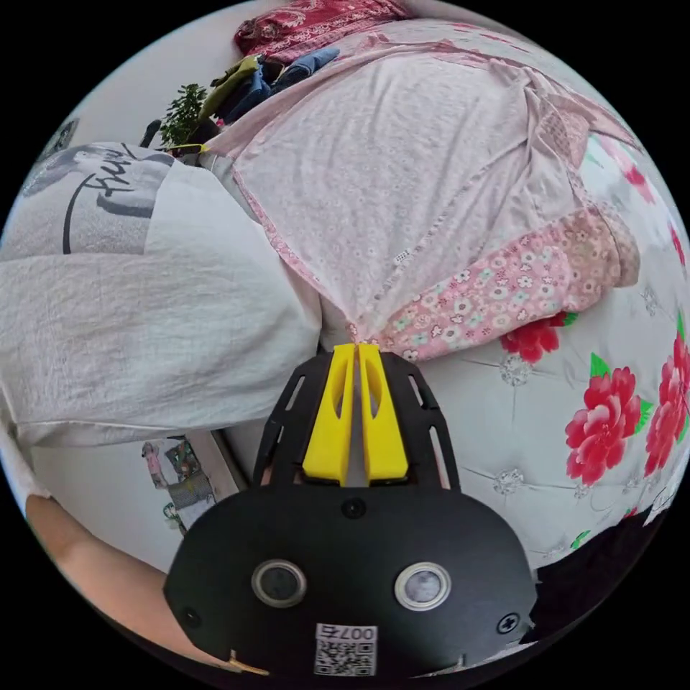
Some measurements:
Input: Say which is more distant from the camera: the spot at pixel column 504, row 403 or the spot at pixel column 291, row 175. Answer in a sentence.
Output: The more distant is the spot at pixel column 291, row 175.
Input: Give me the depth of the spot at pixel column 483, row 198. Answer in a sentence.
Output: Its depth is about 12.1 centimeters.
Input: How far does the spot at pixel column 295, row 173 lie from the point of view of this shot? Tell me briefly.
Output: Maybe 23.5 centimeters.
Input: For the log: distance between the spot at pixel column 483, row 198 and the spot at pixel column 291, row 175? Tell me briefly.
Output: Straight line: 28.0 centimeters.
